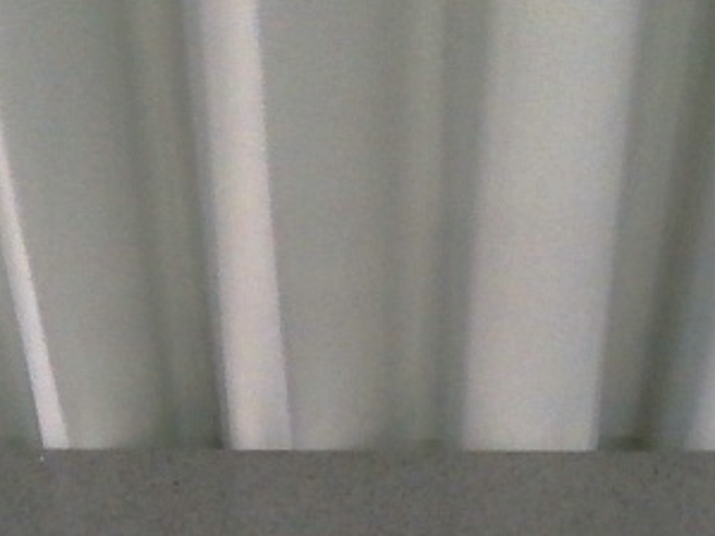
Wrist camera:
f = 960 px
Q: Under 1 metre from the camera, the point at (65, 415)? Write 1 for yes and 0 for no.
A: 1
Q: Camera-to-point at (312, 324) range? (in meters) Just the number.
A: 0.617
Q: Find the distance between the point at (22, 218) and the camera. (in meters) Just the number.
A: 0.571
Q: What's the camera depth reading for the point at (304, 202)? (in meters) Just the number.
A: 0.582
